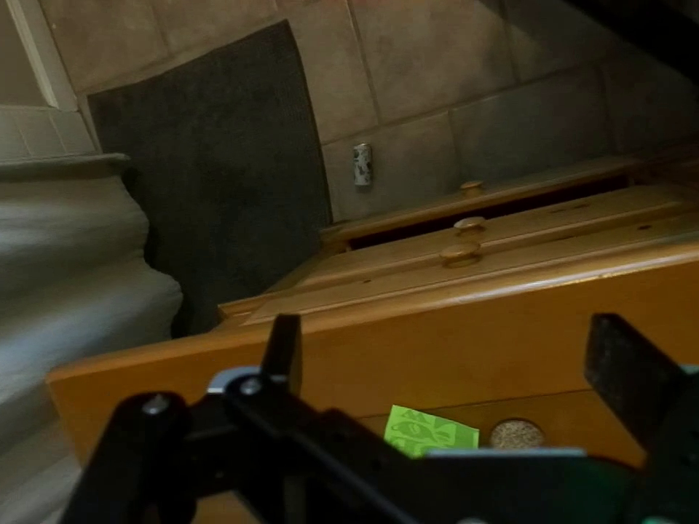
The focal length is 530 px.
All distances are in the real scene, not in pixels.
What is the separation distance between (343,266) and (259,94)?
2.388 feet

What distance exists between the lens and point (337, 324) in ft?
1.45

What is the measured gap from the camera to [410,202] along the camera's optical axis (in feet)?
4.44

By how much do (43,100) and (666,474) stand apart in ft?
5.45

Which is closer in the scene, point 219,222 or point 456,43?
point 456,43

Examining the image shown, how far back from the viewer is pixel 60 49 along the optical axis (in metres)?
1.52

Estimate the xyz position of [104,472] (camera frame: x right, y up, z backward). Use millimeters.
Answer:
(-41, -35, -89)

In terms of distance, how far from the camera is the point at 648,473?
3.16 inches

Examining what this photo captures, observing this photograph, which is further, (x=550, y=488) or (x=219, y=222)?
(x=219, y=222)

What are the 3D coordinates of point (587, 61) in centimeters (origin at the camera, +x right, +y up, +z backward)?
(51.9, 43.8, -117.1)

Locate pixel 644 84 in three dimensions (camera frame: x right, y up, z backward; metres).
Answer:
(0.630, 0.380, -1.150)

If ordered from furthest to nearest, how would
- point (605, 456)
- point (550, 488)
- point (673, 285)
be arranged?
point (605, 456) > point (673, 285) > point (550, 488)

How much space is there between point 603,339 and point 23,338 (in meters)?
1.19

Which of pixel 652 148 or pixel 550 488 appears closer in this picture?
pixel 550 488

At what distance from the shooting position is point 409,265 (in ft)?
2.24

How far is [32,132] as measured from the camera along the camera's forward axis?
4.407 feet

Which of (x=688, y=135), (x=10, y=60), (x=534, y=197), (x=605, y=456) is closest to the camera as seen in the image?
(x=605, y=456)

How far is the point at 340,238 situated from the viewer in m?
1.05

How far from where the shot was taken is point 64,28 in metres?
1.50

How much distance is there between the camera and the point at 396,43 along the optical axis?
1.27m

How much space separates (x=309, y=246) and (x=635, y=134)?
2.691 ft

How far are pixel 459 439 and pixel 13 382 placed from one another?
0.95 metres

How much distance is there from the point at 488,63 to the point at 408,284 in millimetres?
862
